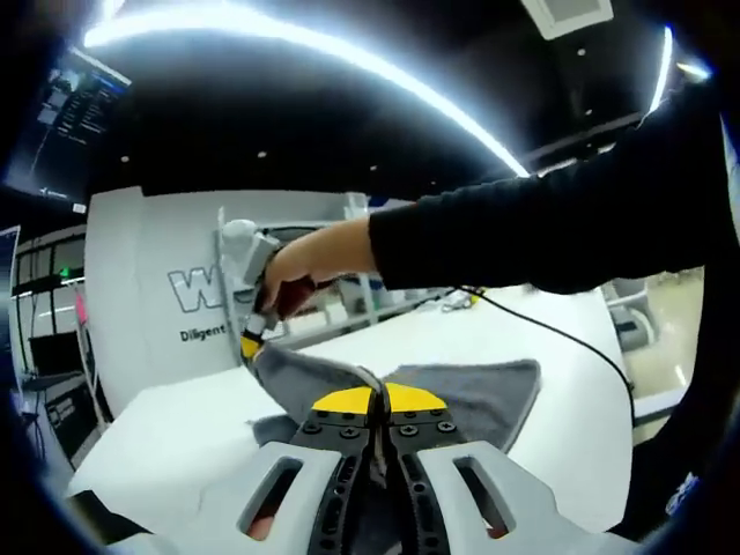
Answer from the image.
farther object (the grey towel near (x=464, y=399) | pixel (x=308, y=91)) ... pixel (x=308, y=91)
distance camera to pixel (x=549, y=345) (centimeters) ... 38.1
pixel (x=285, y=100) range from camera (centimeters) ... 186.6
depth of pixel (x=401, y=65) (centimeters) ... 181.2
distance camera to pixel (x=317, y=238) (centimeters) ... 28.4
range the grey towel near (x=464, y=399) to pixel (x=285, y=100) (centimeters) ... 268.3
